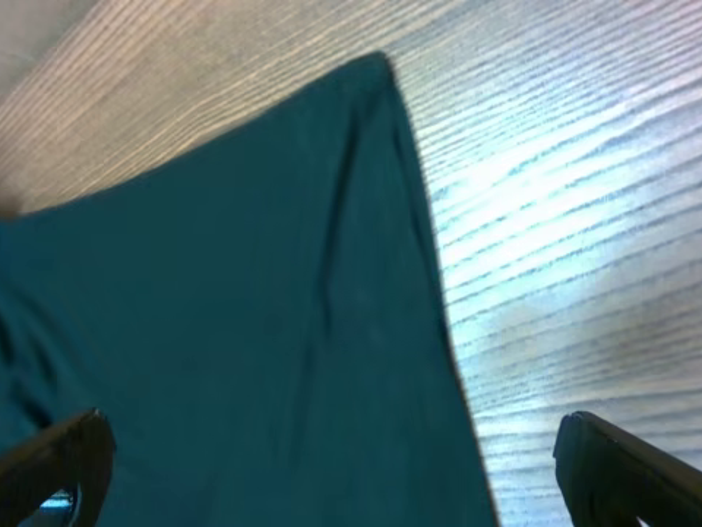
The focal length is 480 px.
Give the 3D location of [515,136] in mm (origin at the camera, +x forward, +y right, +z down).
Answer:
(242, 83, -64)

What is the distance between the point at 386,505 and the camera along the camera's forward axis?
0.895 ft

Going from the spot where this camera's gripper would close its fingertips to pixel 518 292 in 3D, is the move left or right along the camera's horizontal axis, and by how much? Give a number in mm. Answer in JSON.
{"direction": "right", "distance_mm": 88}

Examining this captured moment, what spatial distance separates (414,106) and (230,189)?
5.27 inches

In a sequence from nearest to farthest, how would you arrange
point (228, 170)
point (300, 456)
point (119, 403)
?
1. point (300, 456)
2. point (228, 170)
3. point (119, 403)

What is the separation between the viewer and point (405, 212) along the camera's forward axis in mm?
266

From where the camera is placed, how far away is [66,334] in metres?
0.392

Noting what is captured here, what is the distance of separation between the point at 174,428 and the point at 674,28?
37.5cm

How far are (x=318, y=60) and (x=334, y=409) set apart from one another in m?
0.213

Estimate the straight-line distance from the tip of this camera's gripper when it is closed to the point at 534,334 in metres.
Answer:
0.173

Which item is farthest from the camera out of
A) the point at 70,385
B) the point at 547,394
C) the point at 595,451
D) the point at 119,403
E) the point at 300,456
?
the point at 70,385

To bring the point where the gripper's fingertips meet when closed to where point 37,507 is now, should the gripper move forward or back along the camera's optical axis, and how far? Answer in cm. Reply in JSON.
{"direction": "back", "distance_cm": 2.4}

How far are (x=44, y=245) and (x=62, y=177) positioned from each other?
62 millimetres

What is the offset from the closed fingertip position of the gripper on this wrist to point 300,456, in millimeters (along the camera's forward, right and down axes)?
(203, -28, 87)

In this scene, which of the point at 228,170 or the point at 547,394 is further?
the point at 228,170

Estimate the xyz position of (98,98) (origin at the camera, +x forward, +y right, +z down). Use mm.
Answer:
(375, -205, -134)

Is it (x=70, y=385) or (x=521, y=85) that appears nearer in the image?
(x=521, y=85)

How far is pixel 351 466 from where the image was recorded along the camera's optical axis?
0.283m

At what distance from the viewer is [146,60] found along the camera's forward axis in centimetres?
35.1

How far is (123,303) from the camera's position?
0.363m

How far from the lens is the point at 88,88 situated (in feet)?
1.247

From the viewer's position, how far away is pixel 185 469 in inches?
13.23

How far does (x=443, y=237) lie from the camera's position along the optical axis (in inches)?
10.16

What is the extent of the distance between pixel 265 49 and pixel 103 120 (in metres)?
0.161

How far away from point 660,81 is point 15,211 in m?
0.500

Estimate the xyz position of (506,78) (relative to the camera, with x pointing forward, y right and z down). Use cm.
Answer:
(24.3, 7.9, -9.4)
